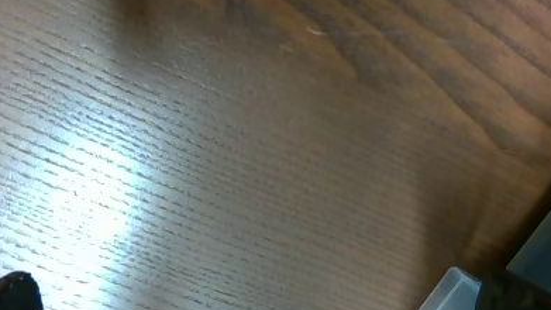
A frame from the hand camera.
- Give the 3D distance separating the point at (x=302, y=199) and the point at (x=488, y=252).
- about 10.2 cm
- hey which is further back, the point at (x=179, y=40) or the point at (x=485, y=202)
- the point at (x=485, y=202)
- How far off is the point at (x=95, y=143) from whoever took this picture?
- about 17.5 cm
- What's the camera's distance to the point at (x=488, y=252)?
- about 23.3 cm
- Camera-to-point at (x=392, y=72) range?
- about 19.0 cm
